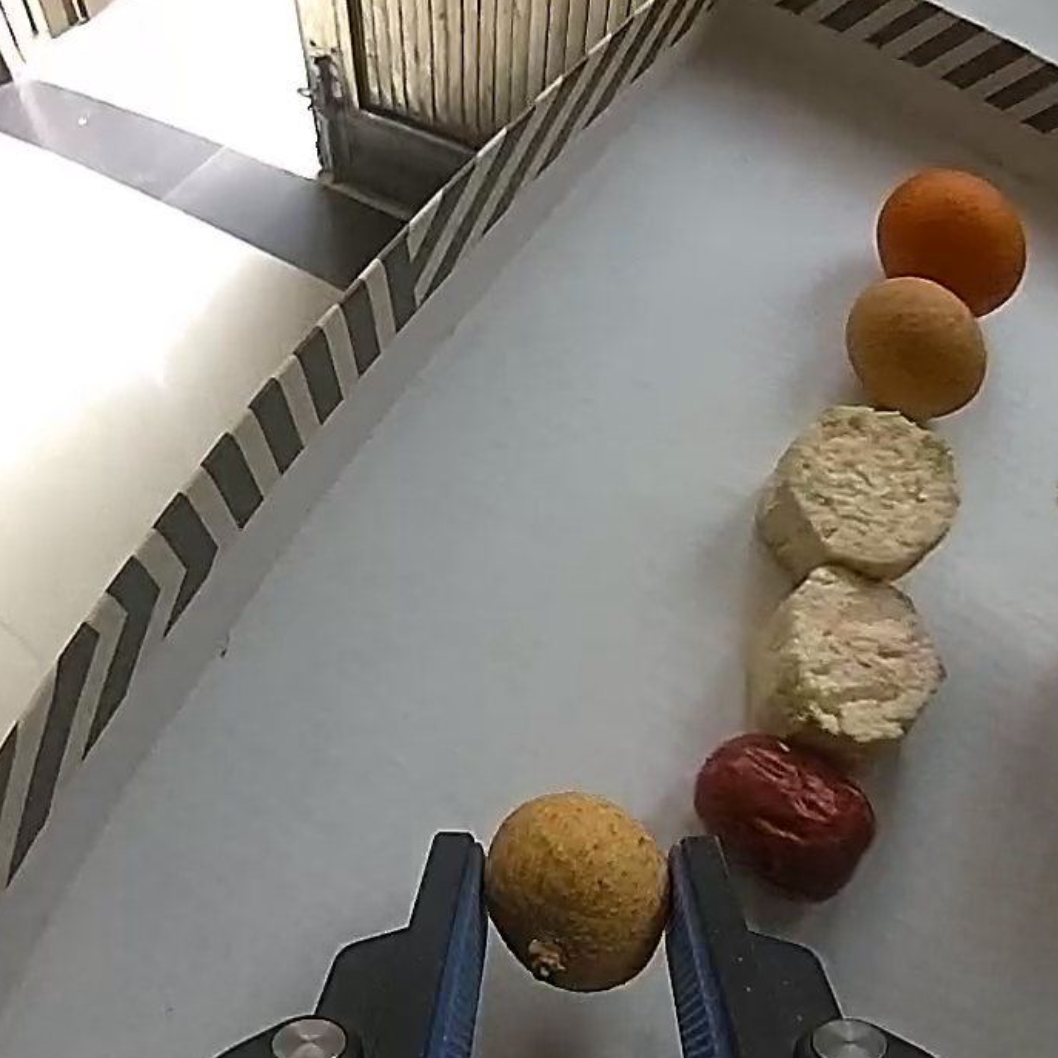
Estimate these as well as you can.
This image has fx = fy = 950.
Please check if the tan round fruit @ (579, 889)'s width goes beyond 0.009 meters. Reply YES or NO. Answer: YES
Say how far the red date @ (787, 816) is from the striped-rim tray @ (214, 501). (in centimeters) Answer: About 9.3 centimeters apart.
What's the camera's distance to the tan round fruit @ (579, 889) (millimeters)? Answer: 108 millimeters or so.
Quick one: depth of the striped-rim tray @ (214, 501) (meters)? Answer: It's about 0.127 meters away.
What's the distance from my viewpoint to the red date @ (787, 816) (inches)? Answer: It's roughly 5.2 inches from the lens.
